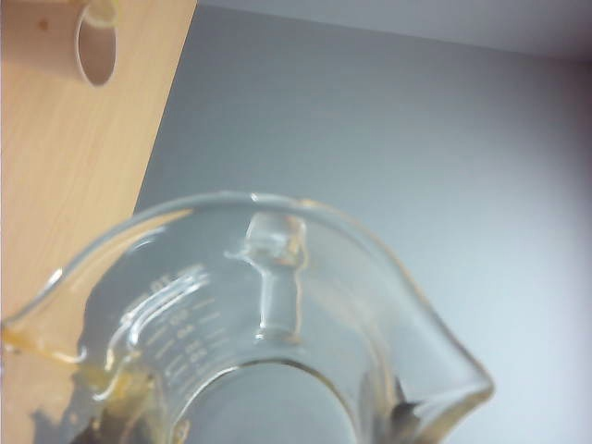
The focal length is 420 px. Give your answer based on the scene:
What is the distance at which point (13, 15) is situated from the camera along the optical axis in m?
0.361

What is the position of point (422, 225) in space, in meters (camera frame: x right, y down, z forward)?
(0.451, 0.017, 1.571)

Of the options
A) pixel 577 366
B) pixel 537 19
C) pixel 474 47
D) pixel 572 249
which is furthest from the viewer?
pixel 474 47

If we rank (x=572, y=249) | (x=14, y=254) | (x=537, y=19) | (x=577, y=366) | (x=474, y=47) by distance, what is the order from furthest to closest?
1. (x=474, y=47)
2. (x=537, y=19)
3. (x=572, y=249)
4. (x=577, y=366)
5. (x=14, y=254)

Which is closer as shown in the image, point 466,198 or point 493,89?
point 466,198

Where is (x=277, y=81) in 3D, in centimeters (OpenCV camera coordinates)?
(-10.7, -63.5, 192.6)

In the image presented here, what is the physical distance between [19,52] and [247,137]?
145.2 centimetres

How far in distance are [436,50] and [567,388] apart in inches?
57.68

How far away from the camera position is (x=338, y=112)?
5.990ft

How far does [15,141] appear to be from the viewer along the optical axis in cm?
42.9

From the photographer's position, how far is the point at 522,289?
143.4cm

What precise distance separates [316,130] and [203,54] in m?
0.721

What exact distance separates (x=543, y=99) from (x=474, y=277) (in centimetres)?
86.1

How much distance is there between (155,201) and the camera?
5.625 ft

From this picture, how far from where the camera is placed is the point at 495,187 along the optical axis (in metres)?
1.603

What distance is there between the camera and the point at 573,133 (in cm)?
167.0

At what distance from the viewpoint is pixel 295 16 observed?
206.0cm

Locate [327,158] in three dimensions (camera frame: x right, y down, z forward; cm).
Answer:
(10.9, -25.5, 172.8)

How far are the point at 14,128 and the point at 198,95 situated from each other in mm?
1580

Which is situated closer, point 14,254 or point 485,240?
point 14,254

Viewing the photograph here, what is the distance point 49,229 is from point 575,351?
1.496 metres

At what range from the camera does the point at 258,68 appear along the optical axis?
1.969 meters

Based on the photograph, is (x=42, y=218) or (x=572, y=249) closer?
(x=42, y=218)
